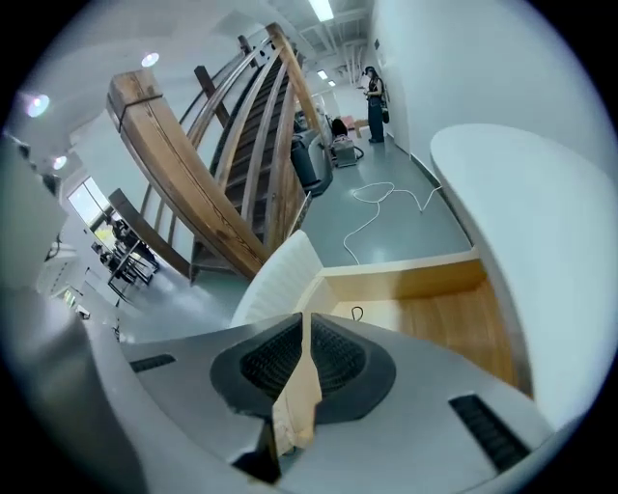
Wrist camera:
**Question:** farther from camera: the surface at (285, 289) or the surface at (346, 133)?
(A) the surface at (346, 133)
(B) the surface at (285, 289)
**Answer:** A

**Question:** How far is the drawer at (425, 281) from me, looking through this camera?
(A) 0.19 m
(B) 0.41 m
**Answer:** A

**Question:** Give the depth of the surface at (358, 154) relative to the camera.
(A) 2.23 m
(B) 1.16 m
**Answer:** A

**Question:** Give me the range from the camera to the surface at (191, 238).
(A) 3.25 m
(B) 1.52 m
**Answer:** B

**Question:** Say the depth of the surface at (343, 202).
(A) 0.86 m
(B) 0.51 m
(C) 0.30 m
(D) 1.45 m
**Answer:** D

